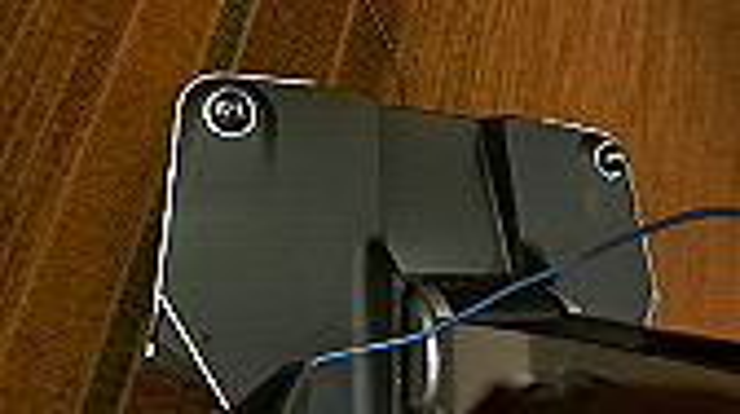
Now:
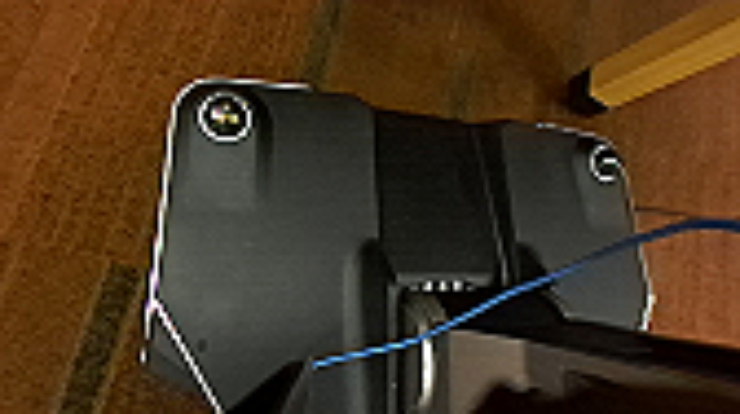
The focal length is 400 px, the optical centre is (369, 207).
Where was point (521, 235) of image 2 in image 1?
[526, 233]
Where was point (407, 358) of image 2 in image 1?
[411, 354]
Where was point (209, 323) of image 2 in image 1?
[215, 318]
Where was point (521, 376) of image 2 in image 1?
[526, 371]
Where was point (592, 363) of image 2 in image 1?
[599, 359]
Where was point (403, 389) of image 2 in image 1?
[407, 385]
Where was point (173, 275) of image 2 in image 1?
[179, 271]
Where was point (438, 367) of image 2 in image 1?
[442, 363]
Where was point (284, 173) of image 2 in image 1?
[289, 170]
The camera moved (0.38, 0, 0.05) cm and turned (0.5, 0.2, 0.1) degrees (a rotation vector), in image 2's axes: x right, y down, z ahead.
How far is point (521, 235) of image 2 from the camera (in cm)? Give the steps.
Same point in image 1: (526, 233)
Lens distortion: small
Corrected for the turn = (526, 233) rotated by (-0.5, -0.2, -0.1) degrees = (525, 236)
Disparity in x = 525 - 521 = 4 px, too small to triangulate
Depth ≈ 52.8 cm
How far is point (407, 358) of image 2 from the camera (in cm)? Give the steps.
Same point in image 1: (411, 354)
Lens distortion: small
Corrected for the turn = (411, 354) rotated by (-0.5, -0.2, -0.1) degrees = (410, 358)
Disparity in x = 410 - 407 = 3 px, too small to triangulate
Depth ≈ 36.0 cm
